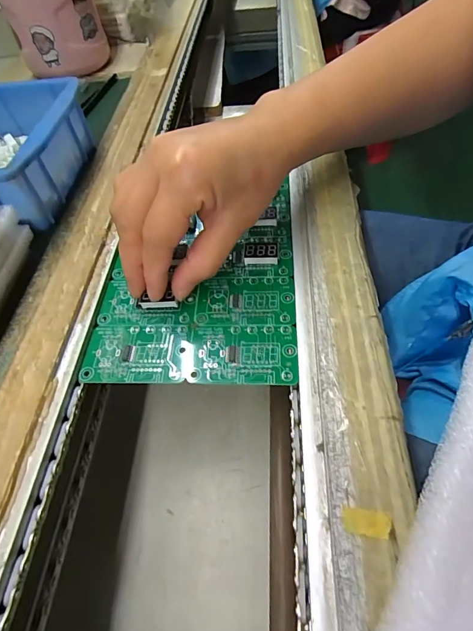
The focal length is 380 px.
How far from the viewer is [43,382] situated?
0.713ft

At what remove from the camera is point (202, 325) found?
0.239 meters

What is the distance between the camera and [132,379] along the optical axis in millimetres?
224

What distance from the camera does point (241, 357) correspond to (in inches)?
8.85

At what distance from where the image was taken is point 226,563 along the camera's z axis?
0.264 metres

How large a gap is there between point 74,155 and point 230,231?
0.182 metres

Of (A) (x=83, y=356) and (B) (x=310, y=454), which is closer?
(B) (x=310, y=454)

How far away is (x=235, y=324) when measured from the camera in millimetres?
237

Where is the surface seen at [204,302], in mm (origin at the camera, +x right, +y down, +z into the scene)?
(-21, -10, 248)

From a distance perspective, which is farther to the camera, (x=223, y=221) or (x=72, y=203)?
(x=72, y=203)

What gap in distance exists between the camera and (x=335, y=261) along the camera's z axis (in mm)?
243

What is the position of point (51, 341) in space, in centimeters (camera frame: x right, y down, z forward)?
(-10.8, 1.3, 23.0)

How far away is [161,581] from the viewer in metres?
0.266

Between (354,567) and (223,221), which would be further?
(223,221)

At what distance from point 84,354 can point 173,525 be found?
0.134m

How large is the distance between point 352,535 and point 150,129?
1.169 ft

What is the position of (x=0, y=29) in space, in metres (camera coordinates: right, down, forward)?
(-0.325, -0.395, 0.481)

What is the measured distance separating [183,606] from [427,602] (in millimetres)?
194

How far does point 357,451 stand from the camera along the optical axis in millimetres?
183

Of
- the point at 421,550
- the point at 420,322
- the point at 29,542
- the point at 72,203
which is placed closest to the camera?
the point at 421,550

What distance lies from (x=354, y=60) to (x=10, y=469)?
309mm

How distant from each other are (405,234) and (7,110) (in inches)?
17.70

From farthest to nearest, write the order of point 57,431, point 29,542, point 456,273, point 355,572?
point 456,273, point 57,431, point 29,542, point 355,572
